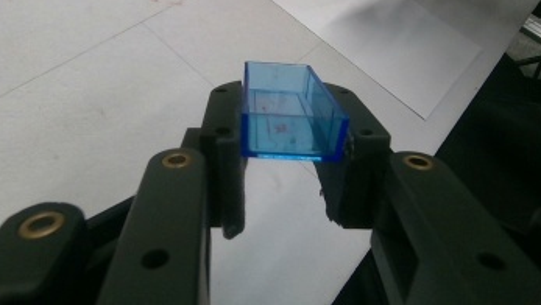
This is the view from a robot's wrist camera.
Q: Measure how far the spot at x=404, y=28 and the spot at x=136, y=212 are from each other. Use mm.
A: 274
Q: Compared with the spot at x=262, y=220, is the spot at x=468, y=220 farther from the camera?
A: nope
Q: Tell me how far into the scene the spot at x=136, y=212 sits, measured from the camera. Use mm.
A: 62
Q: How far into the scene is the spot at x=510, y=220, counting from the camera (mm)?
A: 222
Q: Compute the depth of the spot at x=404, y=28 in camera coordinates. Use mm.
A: 274
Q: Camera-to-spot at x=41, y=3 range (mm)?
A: 210
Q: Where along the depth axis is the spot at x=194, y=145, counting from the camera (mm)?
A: 90
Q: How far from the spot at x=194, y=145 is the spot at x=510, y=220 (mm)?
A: 222
